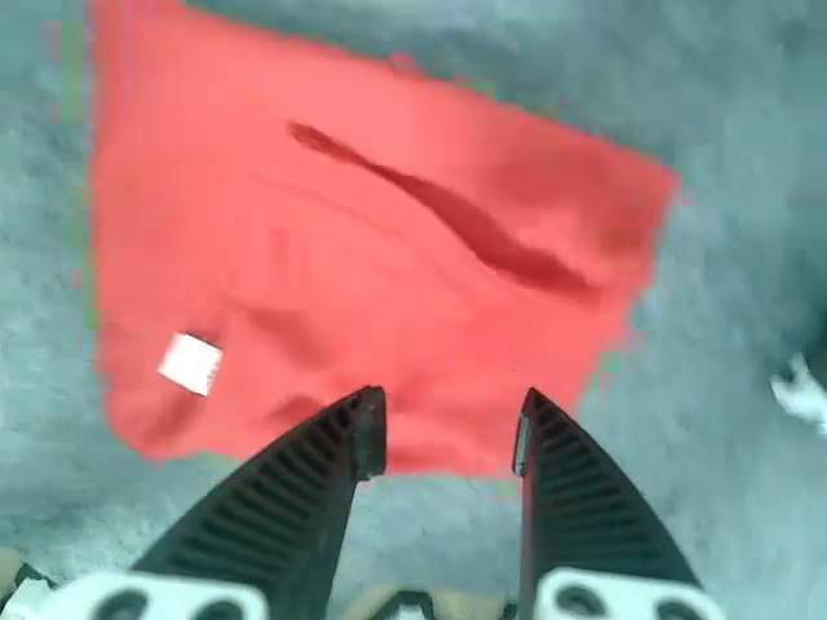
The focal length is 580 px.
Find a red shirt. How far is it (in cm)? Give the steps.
Pixel: (350, 247)
Opposite edges: (92, 224), (653, 258)
Apparent size = √((653 - 92)² + (258 - 224)²) = 562 px
Physical size ≈ 19.0 cm
Distance from the camera = focal length × physical size / apparent size = 580 × 19.0 / 562 = 19.6 cm
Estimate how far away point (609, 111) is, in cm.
18.3
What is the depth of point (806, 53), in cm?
17.3
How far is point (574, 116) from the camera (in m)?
0.184
